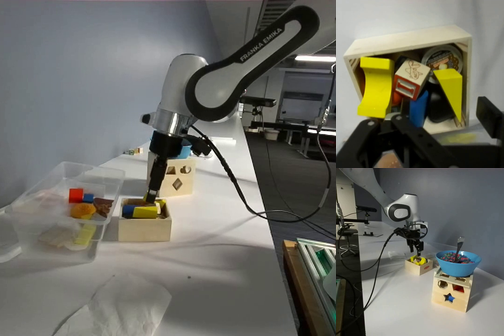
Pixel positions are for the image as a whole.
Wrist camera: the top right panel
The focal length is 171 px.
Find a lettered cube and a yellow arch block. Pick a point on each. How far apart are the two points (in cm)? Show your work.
Lettered cube: pixel (410, 78), depth ~ 17.6 cm
Yellow arch block: pixel (377, 86), depth ~ 18.4 cm
Difference across the image ~ 3.7 cm
Depth difference = 18.4 - 17.6 = 0.8 cm
Distance = sqrt(difference across the image**2 + depth difference**2) = sqrt(3.7**2 + 0.8**2) = 3.8 cm
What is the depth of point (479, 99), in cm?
15.9
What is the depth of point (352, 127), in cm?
29.9
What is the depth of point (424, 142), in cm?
8.9
